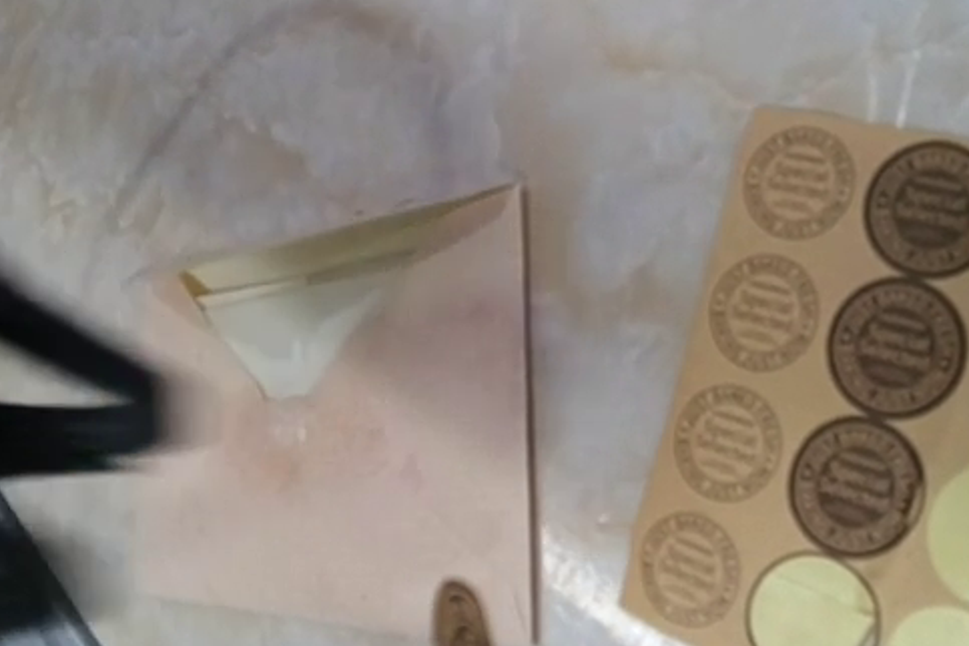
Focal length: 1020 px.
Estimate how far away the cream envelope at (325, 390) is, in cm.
29.1
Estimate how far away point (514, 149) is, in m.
0.261
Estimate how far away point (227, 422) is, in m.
0.313
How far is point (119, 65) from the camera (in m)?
0.399
